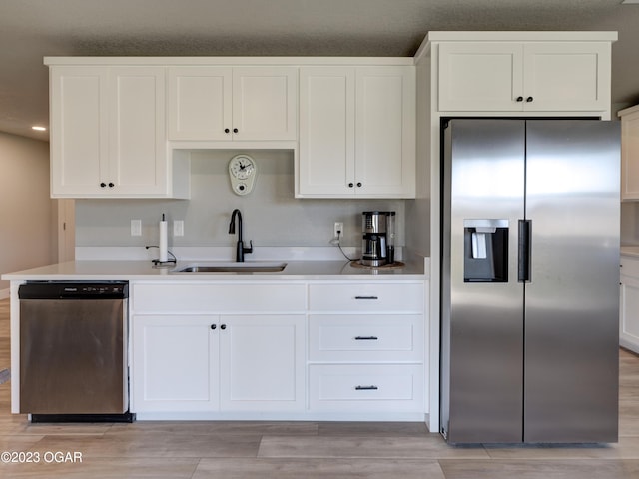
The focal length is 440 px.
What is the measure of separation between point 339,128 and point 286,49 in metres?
0.68

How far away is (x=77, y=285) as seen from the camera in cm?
245

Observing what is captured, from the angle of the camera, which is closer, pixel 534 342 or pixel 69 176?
pixel 534 342

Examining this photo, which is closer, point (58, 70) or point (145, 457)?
point (145, 457)

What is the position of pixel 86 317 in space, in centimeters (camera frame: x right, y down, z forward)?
(-129, 43, 245)

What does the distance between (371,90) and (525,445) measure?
7.18 feet

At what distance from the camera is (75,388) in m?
2.46

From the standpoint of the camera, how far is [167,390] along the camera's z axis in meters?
2.51

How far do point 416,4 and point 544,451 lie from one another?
7.90ft

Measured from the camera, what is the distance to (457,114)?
2404 millimetres

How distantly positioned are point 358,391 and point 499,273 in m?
1.01

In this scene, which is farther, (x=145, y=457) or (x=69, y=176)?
(x=69, y=176)

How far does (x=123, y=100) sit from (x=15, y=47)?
2.78 feet

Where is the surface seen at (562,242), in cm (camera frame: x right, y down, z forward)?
(123, 2, 224)

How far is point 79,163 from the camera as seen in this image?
2795 mm

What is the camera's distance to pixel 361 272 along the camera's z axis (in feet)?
8.55

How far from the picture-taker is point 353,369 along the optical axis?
8.23 ft

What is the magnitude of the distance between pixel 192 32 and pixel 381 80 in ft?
3.89

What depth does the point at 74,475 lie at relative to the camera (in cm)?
206

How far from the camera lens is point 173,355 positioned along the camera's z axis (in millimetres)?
2500

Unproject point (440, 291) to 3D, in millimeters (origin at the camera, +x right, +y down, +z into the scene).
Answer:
(671, 287, 2455)
